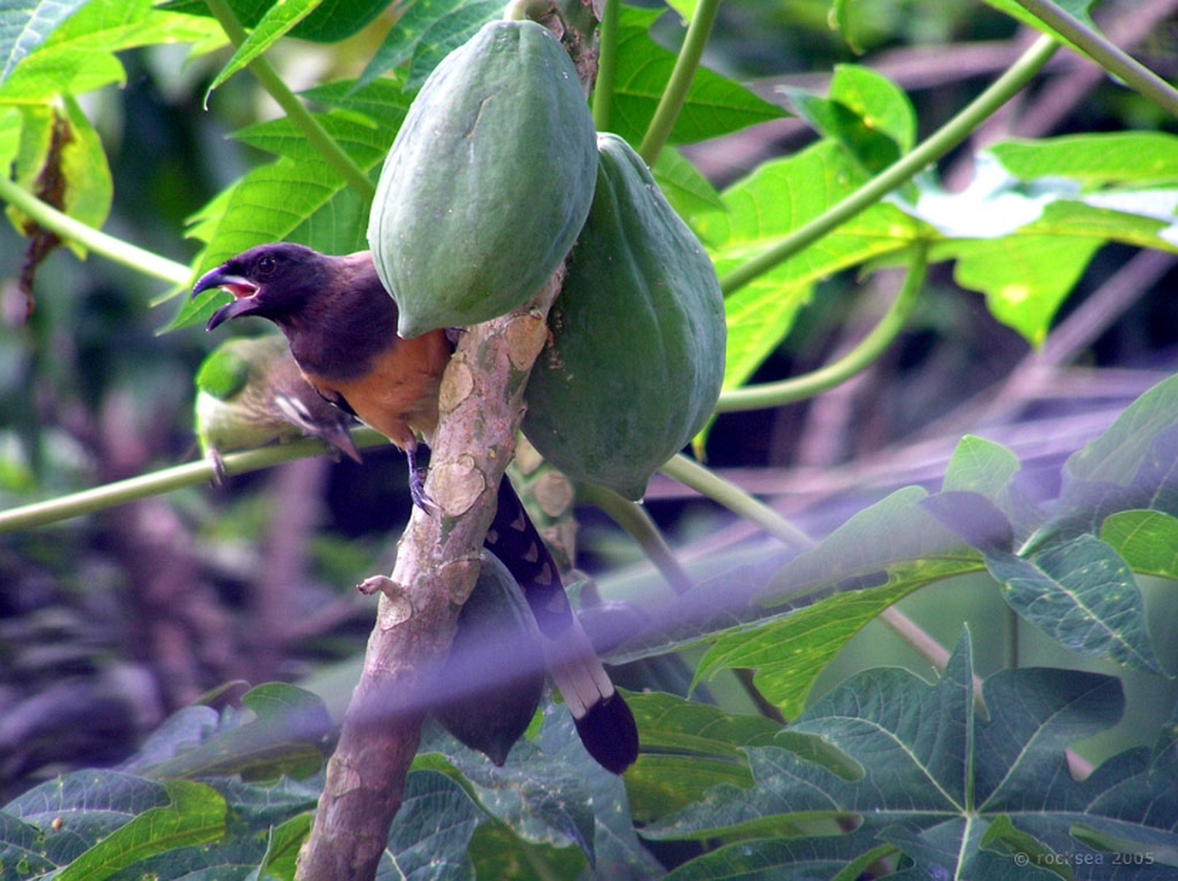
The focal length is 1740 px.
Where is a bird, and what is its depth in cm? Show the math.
Pixel: (405, 409)
Edges: (273, 243), (635, 759)
Span in pixels = sqrt((635 - 273)^2 + (759 - 243)^2) = 630 px
Physical span ≈ 44.2 cm
Depth = focal length * physical span / span in pixels = 1740 * 44.2 / 630 = 122.1 cm
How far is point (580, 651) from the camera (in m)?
1.09
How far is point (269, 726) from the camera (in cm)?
108.8
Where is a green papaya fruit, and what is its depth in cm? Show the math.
Pixel: (628, 336)
Edges: (611, 486), (637, 154)
Span in pixels = sqrt((637 - 611)^2 + (486 - 154)^2) = 333 px
Physical span ≈ 17.2 cm
Depth = focal length * physical span / span in pixels = 1740 * 17.2 / 333 = 89.9 cm
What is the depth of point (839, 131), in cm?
138.6
